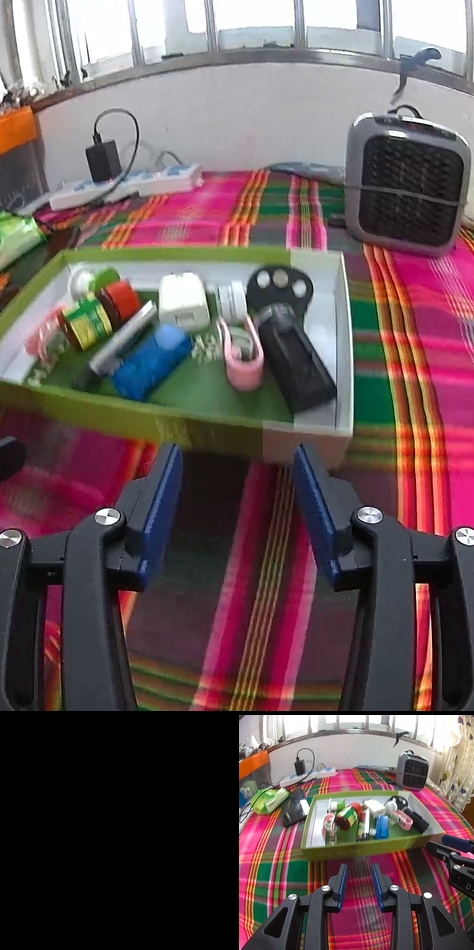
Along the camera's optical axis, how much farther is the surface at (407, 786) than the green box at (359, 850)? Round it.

about 17 centimetres

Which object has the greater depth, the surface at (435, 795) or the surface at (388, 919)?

the surface at (435, 795)

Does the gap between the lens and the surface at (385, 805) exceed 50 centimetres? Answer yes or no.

no

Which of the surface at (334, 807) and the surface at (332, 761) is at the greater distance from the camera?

the surface at (332, 761)

